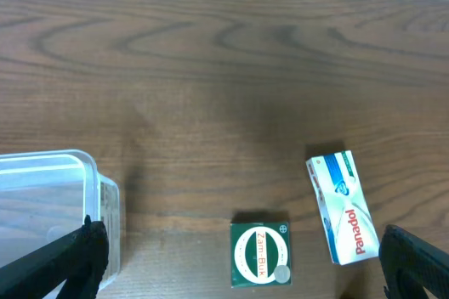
Left or right of the claw is the green Zam-Buk box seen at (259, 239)? Reply in plain English.
=> Horizontally, the green Zam-Buk box is offset from the gripper to the right.
How far forward is the green Zam-Buk box, measured from the fingertips along where the gripper points? Answer in meters. Reply in plain English.
=> The approach-axis offset between the TCP and the green Zam-Buk box is 0.151 meters.
